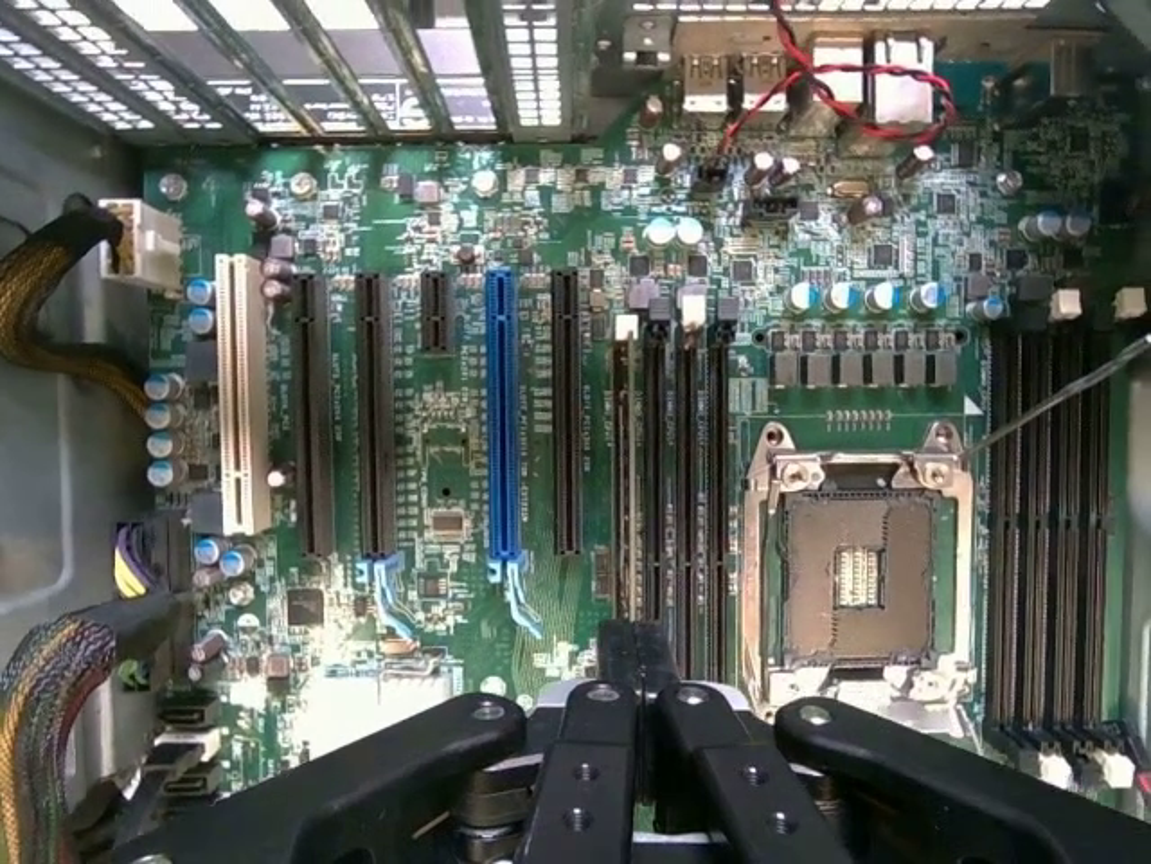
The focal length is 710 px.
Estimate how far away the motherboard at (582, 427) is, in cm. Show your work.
Actual size ≈ 31.1 cm
Endpoints: (150, 449), (1122, 401)
Size in pixels = sqrt((1122 - 150)^2 + (449 - 401)^2) = 973 px
Depth = focal length * actual size / size in pixels = 710 * 31.1 / 973 = 22.7 cm
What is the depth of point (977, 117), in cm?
22.5
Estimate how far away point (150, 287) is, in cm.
21.1
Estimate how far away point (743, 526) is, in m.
0.23
